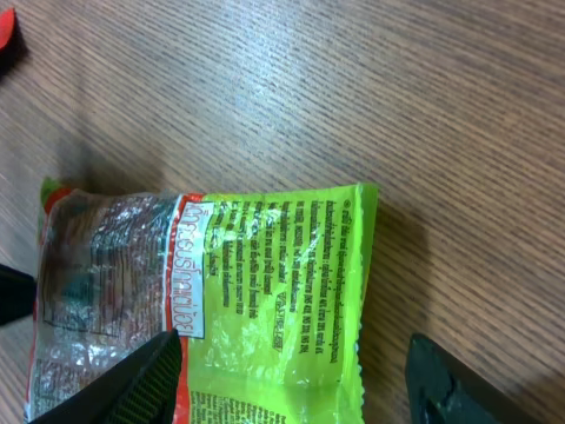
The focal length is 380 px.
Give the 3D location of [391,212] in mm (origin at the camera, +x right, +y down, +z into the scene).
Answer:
(37, 0, 129)

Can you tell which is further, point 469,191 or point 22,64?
point 22,64

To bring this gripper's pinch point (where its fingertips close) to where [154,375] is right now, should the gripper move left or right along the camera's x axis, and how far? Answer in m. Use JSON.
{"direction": "left", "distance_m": 0.029}

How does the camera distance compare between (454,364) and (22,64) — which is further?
(22,64)

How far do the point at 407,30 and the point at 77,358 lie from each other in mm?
176

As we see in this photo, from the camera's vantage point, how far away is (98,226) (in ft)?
0.499

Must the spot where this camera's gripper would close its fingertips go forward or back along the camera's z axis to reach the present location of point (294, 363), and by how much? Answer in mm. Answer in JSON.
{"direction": "forward", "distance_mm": 22}

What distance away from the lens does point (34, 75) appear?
205 mm

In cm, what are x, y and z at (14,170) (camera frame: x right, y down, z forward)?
(-14.5, -2.3, 21.0)

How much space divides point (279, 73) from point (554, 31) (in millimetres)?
90

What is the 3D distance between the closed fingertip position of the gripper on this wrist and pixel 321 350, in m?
0.024

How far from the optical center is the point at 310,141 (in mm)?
141

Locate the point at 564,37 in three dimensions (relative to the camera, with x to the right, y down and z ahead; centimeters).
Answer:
(8.4, -5.2, 11.0)

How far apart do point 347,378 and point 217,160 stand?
0.095 metres

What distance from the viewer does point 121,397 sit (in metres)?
0.065

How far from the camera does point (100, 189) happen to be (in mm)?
184

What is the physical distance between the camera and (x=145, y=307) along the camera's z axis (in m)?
0.138

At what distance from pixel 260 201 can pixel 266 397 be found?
6.3cm

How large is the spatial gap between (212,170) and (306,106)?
0.047m

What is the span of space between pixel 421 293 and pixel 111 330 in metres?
0.115

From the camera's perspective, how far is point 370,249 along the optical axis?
0.113 m

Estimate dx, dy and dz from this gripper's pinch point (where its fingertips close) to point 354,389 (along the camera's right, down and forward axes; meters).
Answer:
(0.019, 0.018, 0.018)

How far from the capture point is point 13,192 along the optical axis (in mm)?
210

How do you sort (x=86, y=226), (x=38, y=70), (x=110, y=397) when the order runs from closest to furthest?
(x=110, y=397) < (x=86, y=226) < (x=38, y=70)

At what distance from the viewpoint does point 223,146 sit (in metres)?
0.157

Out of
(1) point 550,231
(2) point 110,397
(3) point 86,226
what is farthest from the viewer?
(3) point 86,226
